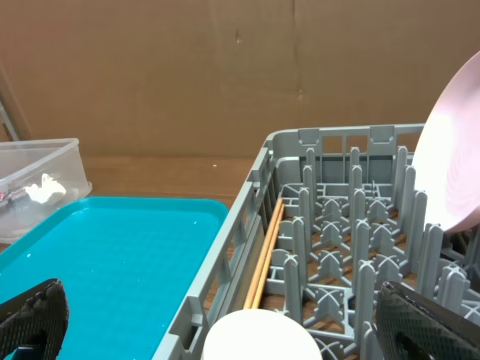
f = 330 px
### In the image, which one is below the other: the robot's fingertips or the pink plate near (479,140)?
In the image, the robot's fingertips are below the pink plate near (479,140).

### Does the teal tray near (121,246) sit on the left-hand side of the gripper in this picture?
yes

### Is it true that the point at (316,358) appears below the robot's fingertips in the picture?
Yes.

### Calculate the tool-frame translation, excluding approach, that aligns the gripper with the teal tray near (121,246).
To line the gripper up with the teal tray near (121,246) in its own frame, it should move 138 millimetres left and 199 millimetres down.

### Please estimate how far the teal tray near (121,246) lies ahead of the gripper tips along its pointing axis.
Something like 295 millimetres.

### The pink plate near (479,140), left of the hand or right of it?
It's right for the pink plate near (479,140).

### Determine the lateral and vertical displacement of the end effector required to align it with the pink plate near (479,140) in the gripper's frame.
It's 245 millimetres right and 22 millimetres down in the gripper's frame.

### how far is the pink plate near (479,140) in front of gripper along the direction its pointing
Something like 223 millimetres.

